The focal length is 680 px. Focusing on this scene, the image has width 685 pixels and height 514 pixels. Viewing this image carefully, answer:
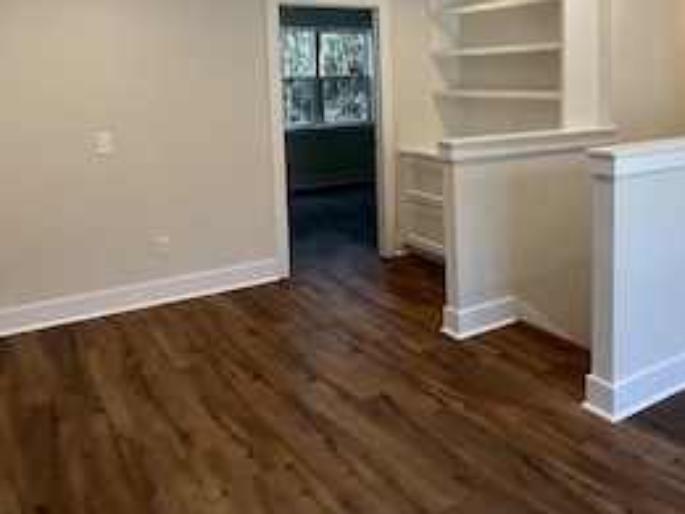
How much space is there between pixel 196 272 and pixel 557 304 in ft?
7.62

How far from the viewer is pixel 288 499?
258cm

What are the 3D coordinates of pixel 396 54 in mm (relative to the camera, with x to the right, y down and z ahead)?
(425, -1557, 5039)

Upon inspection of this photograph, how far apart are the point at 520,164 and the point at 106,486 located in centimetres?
241

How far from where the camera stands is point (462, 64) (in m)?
5.28

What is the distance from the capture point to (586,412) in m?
2.86

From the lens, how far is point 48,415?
3396mm

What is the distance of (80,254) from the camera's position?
14.8 ft

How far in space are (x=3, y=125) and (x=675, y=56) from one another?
4058 millimetres

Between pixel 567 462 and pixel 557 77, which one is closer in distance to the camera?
pixel 567 462

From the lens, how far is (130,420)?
3270 millimetres

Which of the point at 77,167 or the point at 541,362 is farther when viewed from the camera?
the point at 77,167

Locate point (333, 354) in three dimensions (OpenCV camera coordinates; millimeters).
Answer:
(1, 449, 3698)

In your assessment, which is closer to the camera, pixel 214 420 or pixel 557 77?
pixel 214 420

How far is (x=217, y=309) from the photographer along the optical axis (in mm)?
4539

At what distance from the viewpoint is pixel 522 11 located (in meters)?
4.56

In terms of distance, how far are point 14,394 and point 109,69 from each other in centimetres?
183

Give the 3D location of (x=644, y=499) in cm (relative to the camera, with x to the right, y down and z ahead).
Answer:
(101, 78, 230)

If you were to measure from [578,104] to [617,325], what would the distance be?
1762mm

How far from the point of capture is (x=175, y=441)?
3051 millimetres

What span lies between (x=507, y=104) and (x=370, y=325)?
78.6 inches

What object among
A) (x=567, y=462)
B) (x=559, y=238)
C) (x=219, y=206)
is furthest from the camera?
(x=219, y=206)

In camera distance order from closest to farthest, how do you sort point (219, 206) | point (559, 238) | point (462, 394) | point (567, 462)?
1. point (567, 462)
2. point (462, 394)
3. point (559, 238)
4. point (219, 206)
